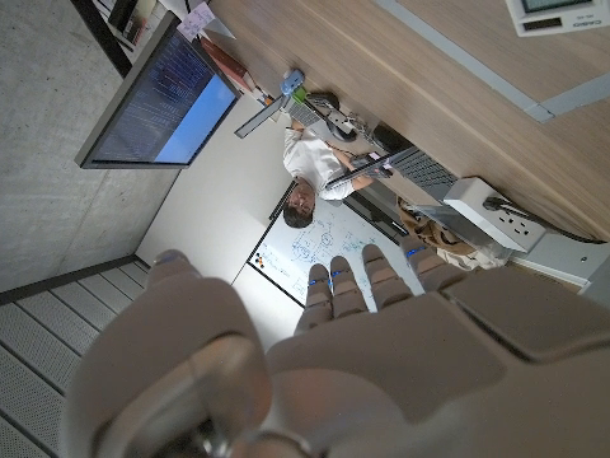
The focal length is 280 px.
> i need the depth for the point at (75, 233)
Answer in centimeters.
168.4
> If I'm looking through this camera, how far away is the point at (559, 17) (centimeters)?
19.5
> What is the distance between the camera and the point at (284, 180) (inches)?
93.1
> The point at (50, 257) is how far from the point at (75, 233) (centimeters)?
18.5
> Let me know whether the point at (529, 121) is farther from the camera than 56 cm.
Nope
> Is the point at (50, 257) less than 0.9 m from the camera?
Nope
